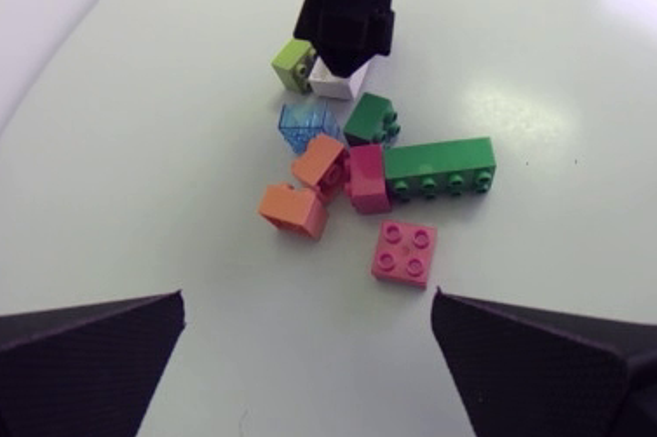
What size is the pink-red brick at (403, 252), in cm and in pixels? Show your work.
Real size ≈ 3.4 cm
Edges: (397, 283), (410, 223)
Apparent size = √((410 - 397)² + (283 - 223)²) = 61 px
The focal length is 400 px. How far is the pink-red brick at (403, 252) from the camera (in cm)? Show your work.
Depth = focal length × real size / apparent size = 400 × 3.4 / 61 = 22.3 cm
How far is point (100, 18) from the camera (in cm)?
48.0
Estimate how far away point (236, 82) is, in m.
0.325
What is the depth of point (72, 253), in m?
0.321
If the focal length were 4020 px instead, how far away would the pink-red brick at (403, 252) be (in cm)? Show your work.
Depth = focal length × real size / apparent size = 4020 × 3.4 / 61 = 224.1 cm
